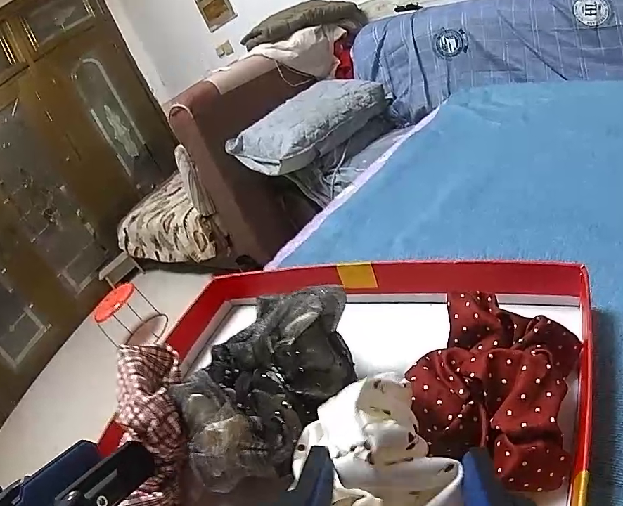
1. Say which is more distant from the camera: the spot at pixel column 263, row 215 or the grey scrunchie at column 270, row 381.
the spot at pixel column 263, row 215
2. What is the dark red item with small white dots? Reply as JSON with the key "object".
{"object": "scrunchie"}
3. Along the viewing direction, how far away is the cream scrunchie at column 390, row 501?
10.6 centimeters
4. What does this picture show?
A gripper's view of several fabric scrunchies in and around a shallow red-rimmed box, with a blue-covered bed and wooden doors in the background.
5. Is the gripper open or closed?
It is open.
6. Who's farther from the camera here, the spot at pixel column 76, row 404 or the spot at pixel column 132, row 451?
the spot at pixel column 76, row 404
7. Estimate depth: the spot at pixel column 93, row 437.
177.5 centimeters
